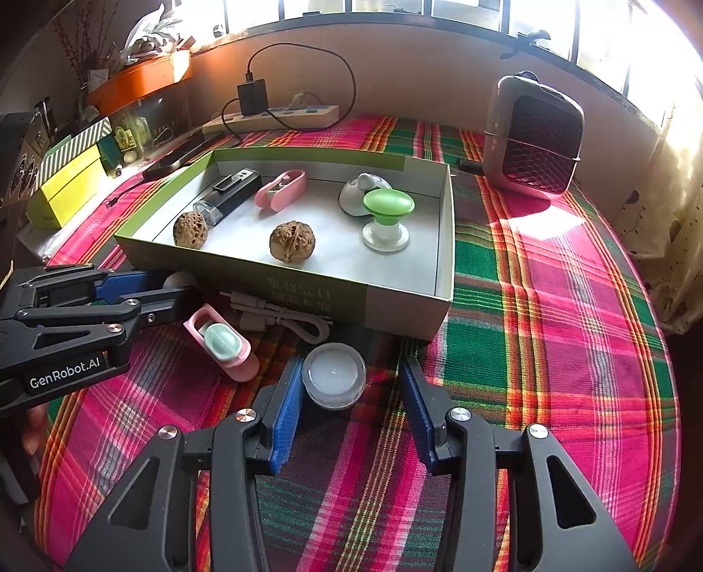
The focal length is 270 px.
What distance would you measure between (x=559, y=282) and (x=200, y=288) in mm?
263

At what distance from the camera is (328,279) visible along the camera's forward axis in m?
0.12

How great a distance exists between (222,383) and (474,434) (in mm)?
117

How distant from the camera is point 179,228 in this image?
161 millimetres

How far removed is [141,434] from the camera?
3.90 inches

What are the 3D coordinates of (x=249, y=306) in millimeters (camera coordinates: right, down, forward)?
(-53, 6, 137)

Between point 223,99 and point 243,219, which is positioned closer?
point 243,219

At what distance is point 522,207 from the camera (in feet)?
0.75

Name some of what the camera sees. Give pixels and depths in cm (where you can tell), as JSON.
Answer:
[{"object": "small heater", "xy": [534, 136], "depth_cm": 18.6}, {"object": "small clear tub", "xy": [335, 374]}, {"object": "coiled white cable", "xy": [280, 315]}]

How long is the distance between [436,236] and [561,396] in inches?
5.50

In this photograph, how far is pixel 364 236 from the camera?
183 mm

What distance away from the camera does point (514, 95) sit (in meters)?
0.17

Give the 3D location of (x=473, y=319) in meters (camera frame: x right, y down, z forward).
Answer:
(0.072, 0.014, 0.145)

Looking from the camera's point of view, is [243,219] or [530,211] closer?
[243,219]

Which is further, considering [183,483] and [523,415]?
[523,415]

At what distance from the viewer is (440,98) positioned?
1.222 ft

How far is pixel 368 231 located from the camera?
0.612 feet

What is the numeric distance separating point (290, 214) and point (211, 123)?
38.3 cm
